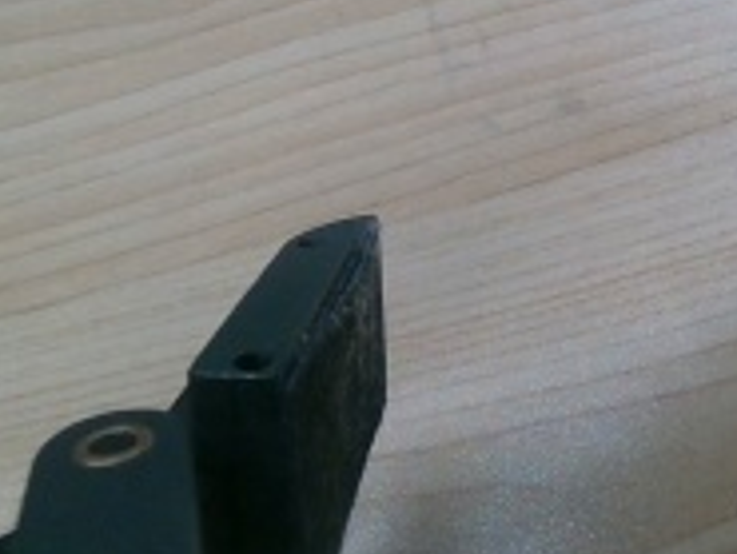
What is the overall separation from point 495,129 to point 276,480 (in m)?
0.105

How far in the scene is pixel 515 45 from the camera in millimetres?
174

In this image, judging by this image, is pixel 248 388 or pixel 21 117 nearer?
pixel 248 388

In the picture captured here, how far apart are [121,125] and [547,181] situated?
86 millimetres

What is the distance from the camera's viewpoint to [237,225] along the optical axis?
0.163 m

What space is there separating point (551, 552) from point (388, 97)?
9.3cm

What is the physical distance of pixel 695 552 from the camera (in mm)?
116

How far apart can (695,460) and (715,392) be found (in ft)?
0.038

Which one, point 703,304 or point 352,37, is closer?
point 703,304

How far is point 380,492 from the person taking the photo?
131 mm

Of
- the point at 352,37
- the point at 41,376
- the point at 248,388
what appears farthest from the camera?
the point at 352,37

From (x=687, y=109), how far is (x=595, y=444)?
2.76 inches

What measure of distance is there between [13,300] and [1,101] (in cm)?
5.1

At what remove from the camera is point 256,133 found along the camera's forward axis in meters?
0.174

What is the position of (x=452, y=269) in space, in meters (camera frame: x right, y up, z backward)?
(0.015, 0.001, -0.149)

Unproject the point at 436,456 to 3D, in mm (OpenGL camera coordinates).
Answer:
(11, -27, -132)

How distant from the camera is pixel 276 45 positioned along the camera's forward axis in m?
0.187

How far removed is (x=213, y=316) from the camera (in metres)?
0.153

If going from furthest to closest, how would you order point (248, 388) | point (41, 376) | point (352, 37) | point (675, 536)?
1. point (352, 37)
2. point (41, 376)
3. point (675, 536)
4. point (248, 388)

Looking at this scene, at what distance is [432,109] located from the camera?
169 mm

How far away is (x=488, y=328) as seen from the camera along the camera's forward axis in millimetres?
141

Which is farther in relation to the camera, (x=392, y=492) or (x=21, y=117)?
(x=21, y=117)

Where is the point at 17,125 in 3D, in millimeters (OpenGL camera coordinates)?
(-69, 31, -186)
